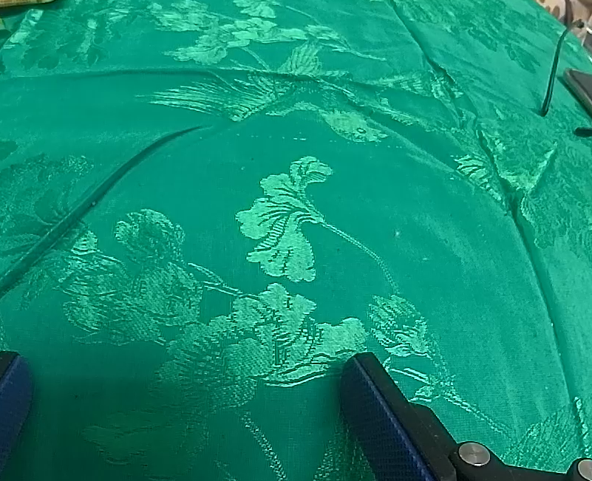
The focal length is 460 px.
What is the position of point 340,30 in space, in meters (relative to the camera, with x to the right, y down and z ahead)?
(0.032, -0.125, 0.257)

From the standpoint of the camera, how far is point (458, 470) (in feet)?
0.25

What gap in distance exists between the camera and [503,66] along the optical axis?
27.6 centimetres

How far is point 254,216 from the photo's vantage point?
15.6cm

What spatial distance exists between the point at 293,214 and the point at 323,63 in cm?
10.9

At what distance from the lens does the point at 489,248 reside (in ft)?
0.55

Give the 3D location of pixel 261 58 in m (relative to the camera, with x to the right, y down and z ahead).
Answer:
(-0.015, -0.093, 0.221)

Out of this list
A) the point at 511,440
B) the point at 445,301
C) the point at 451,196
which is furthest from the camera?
the point at 451,196

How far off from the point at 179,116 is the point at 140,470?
0.14 metres

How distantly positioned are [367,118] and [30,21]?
209 mm

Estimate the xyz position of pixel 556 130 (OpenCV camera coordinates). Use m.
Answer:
(0.161, -0.063, 0.238)

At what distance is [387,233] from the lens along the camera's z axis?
0.16 metres

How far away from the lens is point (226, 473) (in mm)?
104

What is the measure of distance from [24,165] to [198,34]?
12.7 centimetres

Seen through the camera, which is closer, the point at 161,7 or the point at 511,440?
the point at 511,440

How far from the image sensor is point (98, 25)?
22.5 cm

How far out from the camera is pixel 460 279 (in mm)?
156

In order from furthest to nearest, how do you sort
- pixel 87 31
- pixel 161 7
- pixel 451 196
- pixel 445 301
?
pixel 161 7 → pixel 87 31 → pixel 451 196 → pixel 445 301

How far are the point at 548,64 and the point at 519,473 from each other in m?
0.33

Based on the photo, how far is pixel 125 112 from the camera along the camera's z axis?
178mm

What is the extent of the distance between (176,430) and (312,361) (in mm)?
43

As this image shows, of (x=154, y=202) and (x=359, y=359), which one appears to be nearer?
(x=359, y=359)
